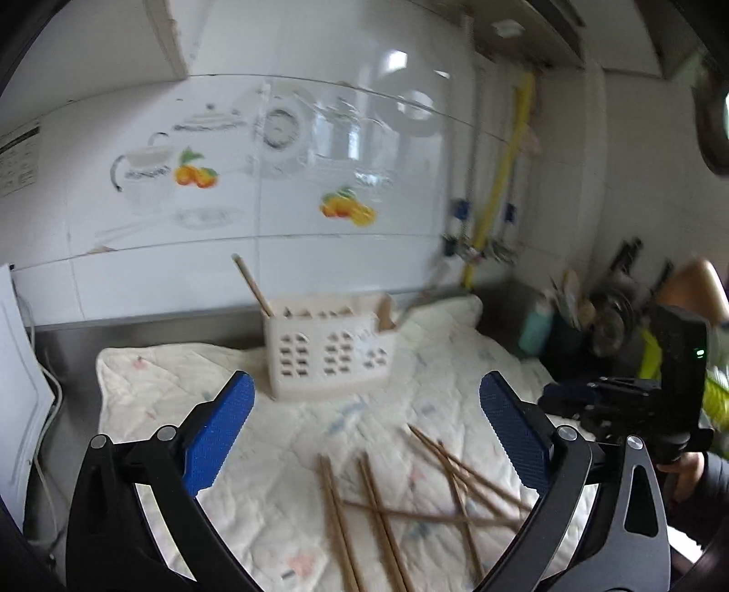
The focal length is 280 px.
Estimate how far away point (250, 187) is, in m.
0.36
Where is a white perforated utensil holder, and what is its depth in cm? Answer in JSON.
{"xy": [327, 346], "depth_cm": 37.0}
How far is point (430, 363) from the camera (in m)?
0.52
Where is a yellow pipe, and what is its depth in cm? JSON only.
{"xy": [527, 89], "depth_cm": 39.1}
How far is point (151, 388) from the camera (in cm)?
32.6
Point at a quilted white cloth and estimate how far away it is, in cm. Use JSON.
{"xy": [264, 504], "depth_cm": 22.3}
